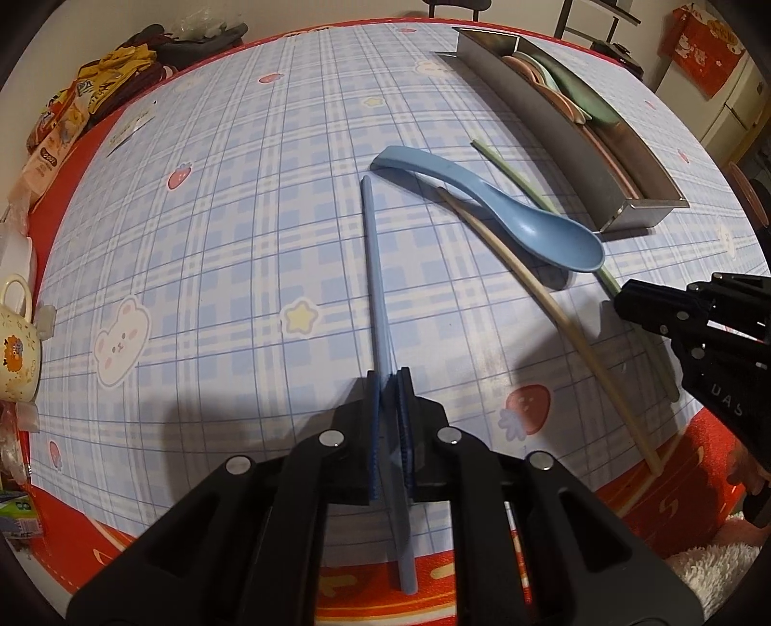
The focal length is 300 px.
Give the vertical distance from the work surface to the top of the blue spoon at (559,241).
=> Roughly 1.9 cm.
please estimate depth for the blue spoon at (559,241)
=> Roughly 14.1 cm.
